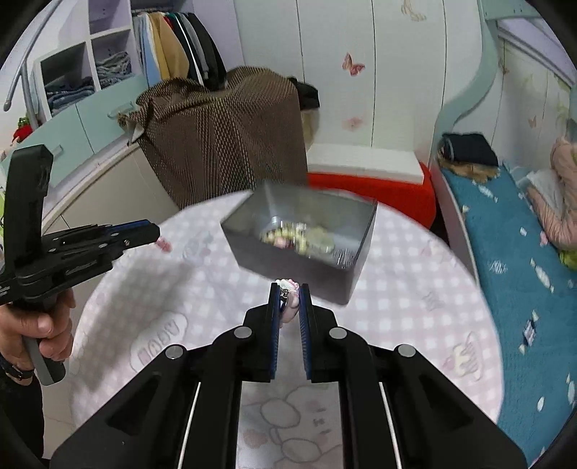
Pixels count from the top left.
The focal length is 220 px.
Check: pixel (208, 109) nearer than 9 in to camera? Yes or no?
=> No
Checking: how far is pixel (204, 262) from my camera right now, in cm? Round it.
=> 28 cm
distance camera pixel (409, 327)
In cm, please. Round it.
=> 19 cm
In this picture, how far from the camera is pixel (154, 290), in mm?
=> 257 mm
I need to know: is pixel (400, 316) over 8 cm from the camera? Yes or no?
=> Yes
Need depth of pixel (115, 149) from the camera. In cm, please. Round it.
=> 66 cm
